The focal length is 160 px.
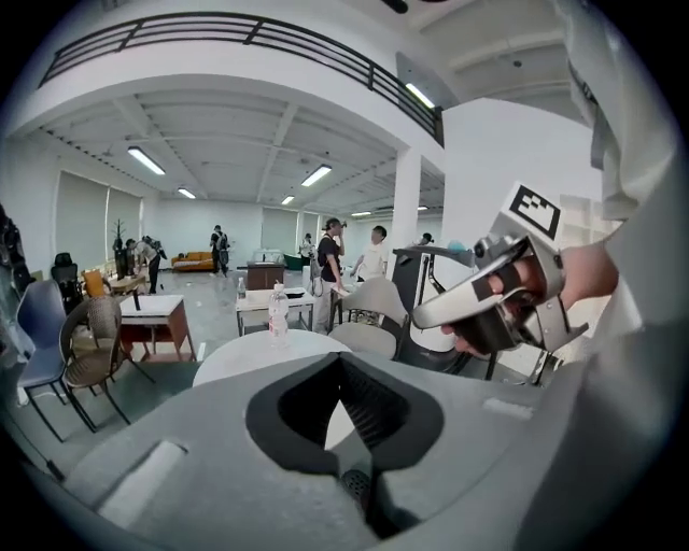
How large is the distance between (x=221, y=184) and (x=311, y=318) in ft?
16.256

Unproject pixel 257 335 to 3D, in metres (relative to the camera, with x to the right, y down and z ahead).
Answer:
(-0.324, 0.250, 0.582)

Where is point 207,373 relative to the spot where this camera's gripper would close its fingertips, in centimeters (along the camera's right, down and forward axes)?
(-38.0, 23.3, 22.6)

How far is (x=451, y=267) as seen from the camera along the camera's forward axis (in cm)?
111.8

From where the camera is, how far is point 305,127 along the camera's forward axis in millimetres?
1818

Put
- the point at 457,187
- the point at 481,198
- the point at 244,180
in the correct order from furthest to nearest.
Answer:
the point at 244,180 > the point at 457,187 > the point at 481,198

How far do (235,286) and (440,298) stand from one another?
15.476ft

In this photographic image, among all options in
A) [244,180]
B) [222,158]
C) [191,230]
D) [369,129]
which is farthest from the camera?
[191,230]

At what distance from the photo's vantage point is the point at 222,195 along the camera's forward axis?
4607 millimetres

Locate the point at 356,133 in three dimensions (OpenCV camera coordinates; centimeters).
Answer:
(25.3, -203.2, 195.0)

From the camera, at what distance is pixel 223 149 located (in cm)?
218.1

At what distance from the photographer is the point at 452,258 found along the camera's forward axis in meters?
1.106

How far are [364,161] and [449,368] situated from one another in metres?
3.434

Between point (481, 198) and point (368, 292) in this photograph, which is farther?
point (481, 198)

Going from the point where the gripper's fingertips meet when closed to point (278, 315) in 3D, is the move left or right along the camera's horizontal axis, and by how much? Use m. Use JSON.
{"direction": "left", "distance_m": 0.204}

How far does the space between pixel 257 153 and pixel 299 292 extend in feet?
9.346

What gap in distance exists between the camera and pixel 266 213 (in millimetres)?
5345

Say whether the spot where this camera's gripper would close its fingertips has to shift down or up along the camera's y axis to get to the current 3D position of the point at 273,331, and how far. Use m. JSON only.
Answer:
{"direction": "down", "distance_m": 0.145}

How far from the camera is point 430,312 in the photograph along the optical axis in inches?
4.60

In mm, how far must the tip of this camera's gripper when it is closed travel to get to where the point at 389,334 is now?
1130

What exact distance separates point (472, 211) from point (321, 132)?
2508mm

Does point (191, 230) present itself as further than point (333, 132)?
Yes

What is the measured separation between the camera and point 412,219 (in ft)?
6.356

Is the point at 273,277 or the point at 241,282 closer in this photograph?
the point at 241,282

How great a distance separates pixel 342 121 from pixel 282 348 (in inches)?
83.60

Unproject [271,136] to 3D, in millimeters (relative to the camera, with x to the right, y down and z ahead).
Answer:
(-1047, -2111, 1966)

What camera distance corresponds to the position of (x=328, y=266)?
83.02 inches
